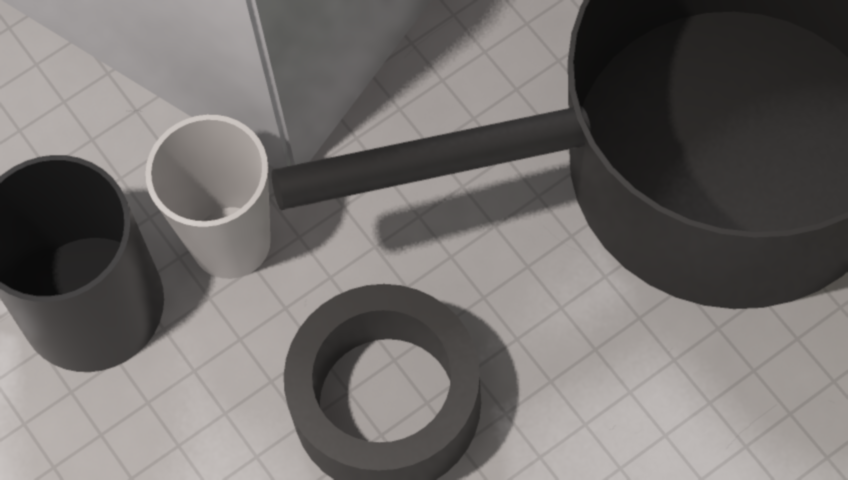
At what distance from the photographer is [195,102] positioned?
123.7cm

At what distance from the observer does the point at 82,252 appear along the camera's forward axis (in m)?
1.230

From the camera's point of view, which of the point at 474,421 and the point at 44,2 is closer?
the point at 474,421

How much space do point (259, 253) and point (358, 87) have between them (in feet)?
0.405

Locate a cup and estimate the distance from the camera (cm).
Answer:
[211,188], 121.4 cm

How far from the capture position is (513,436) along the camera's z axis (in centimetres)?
118.0

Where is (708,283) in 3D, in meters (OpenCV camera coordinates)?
(0.158, 0.024, 1.170)

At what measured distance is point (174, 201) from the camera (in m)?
1.185

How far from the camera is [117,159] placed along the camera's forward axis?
1.257 metres

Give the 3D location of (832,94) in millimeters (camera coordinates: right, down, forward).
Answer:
(243, -86, 1248)

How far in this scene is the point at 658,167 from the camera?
1.235 meters

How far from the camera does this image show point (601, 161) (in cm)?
111.7

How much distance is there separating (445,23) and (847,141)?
9.91 inches

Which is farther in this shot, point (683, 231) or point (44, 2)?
point (44, 2)

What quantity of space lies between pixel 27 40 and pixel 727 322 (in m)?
0.459

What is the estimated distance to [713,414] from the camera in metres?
1.180

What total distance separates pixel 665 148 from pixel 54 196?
1.169 ft

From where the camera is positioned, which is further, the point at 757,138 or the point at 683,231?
the point at 757,138
